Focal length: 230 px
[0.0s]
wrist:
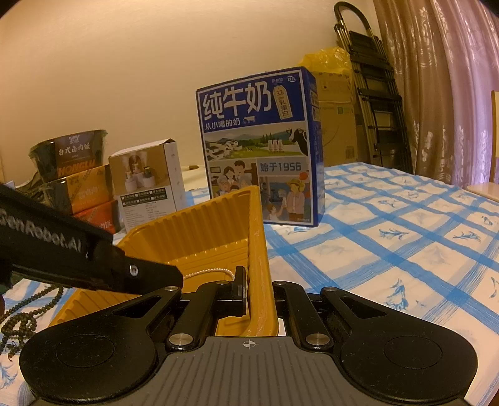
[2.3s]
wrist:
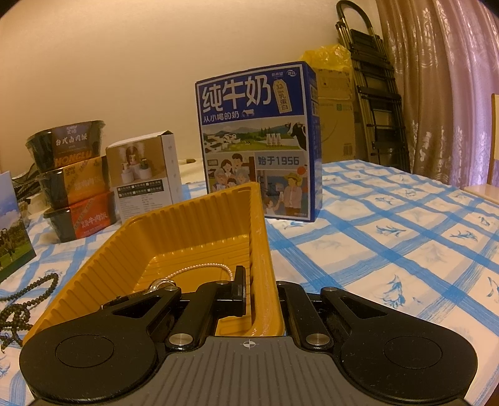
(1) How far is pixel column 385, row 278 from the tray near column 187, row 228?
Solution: 25.3 cm
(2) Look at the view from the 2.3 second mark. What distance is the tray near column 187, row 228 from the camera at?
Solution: 29.1 cm
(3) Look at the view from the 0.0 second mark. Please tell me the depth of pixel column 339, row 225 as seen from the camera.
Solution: 40.1 cm
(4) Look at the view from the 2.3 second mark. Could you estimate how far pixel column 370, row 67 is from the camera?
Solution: 125.0 cm
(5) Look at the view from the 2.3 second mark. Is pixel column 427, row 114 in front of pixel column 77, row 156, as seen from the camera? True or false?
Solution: false
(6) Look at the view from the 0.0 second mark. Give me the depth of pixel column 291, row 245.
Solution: 36.1 cm
